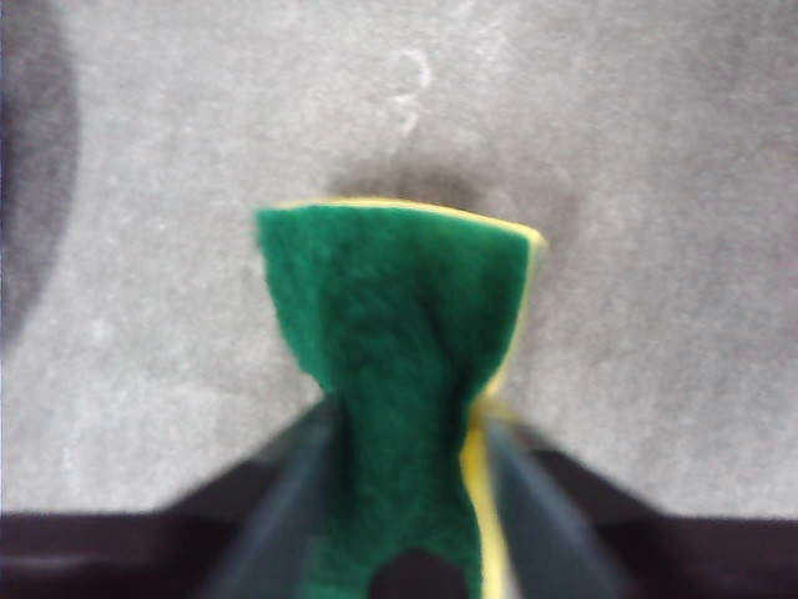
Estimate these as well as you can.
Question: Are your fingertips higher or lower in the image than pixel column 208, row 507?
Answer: higher

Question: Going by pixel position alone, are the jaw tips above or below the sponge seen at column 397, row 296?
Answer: below

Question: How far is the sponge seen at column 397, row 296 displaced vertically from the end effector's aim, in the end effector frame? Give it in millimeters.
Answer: 29 mm up

